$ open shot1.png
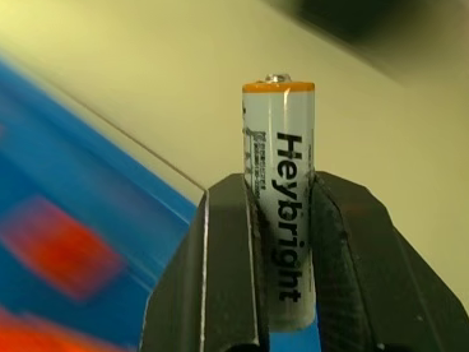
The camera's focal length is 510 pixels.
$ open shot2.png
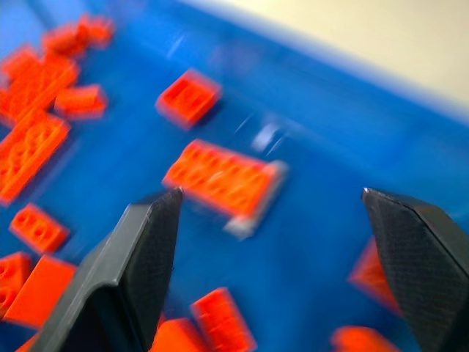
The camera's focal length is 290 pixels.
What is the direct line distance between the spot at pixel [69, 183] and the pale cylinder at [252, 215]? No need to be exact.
0.12 meters.

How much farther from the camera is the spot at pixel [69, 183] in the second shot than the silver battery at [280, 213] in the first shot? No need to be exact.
0.10 meters.

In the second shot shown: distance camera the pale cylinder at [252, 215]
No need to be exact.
0.16 meters.

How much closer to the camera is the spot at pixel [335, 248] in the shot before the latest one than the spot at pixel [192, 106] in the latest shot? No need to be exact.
0.12 meters.

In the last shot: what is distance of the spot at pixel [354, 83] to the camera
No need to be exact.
0.13 meters.

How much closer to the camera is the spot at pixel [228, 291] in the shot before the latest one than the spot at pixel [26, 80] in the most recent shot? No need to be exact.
0.16 meters.

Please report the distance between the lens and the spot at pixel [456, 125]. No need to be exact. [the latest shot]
0.12 meters.

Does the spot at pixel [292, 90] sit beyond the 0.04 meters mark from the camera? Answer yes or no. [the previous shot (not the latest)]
Yes.

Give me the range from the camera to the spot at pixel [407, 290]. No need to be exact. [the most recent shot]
0.07 meters.

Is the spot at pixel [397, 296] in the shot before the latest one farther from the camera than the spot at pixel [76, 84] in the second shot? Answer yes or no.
No.

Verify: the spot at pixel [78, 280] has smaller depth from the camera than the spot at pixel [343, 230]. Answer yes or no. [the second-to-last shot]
No.

